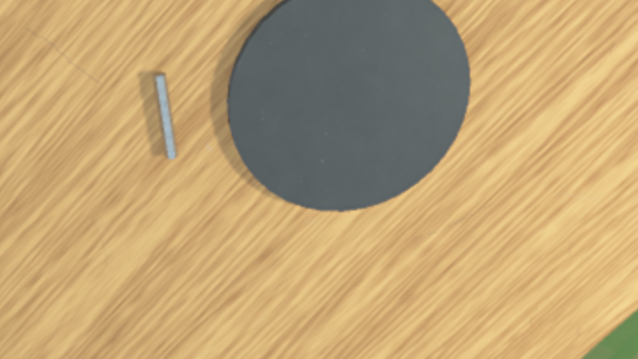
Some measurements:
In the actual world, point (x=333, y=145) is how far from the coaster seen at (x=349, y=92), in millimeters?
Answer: 21 millimeters.
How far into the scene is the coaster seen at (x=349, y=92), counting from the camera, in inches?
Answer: 11.6 inches.
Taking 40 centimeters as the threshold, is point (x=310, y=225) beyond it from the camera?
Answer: No.
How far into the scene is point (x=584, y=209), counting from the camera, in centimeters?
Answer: 35.3 centimeters.
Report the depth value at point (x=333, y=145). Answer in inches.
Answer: 11.9 inches.
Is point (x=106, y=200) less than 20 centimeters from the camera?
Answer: No.
